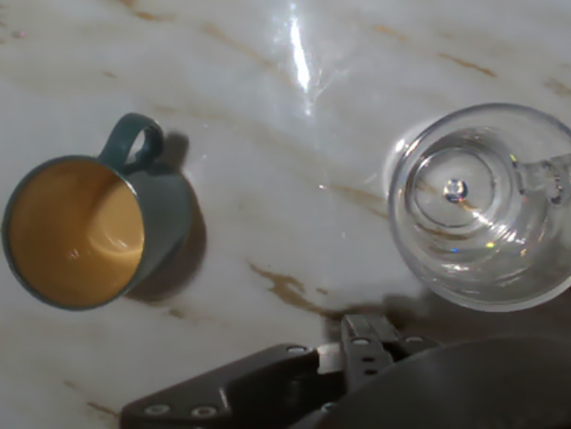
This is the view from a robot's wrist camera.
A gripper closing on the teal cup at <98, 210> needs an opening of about 79 mm.
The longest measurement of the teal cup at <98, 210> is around 121 mm.
